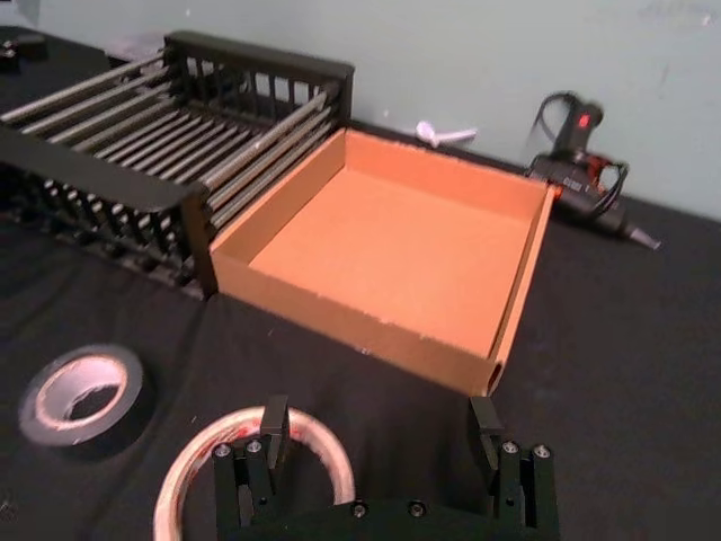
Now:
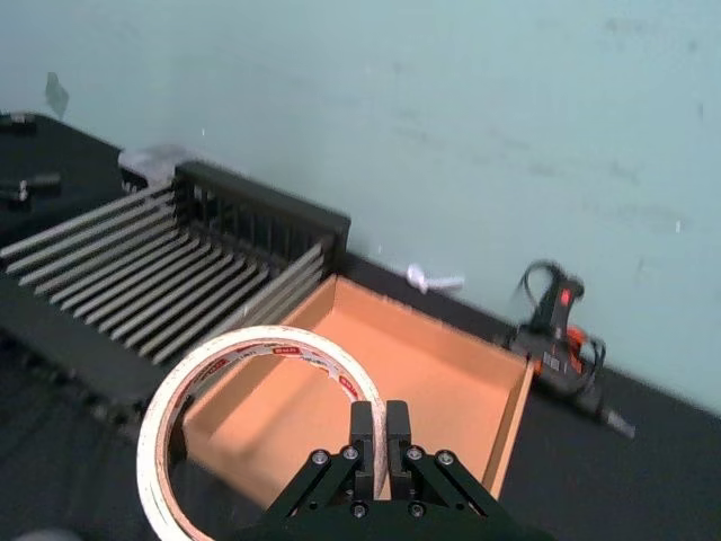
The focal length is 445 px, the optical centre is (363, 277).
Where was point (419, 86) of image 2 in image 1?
out of view
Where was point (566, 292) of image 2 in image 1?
[584, 117]
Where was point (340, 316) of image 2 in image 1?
[353, 172]
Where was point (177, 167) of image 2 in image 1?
[166, 37]
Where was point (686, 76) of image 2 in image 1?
out of view
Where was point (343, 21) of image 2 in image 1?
out of view
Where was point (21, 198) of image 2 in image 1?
[9, 55]
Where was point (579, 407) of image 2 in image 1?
[601, 226]
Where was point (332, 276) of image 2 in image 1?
[341, 129]
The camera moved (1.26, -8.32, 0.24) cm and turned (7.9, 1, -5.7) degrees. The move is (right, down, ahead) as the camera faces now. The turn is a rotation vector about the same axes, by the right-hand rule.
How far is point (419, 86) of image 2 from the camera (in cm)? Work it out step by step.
Match in image 1: out of view, so can't triangulate
Depth ≈ 42.1 cm
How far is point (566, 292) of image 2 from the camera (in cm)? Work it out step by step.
Match in image 1: (584, 117)
Lens distortion: small
Without the rotation = (584, 117) rotated by (-7.9, -1, 5.7) degrees = (578, 205)
Parallax in y = 205 - 292 = -87 px
Pixels from centre = 205 - 277 = -72 px
Depth = (focal length * move down - pixels from centre * move ahead) / parallax = (445 * (-8.32) - (-72) * 0.24) / (-87) = (-3702.4 - (-17.28)) / (-87) = -3685.12 / (-87) = 42.4 cm
